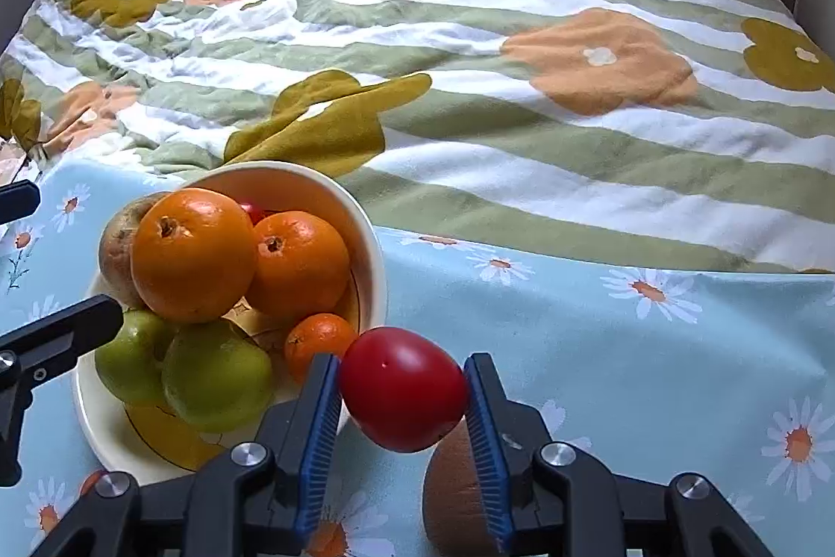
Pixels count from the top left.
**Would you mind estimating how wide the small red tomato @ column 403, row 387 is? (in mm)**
32 mm

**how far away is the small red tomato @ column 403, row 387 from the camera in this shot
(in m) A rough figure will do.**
0.10 m

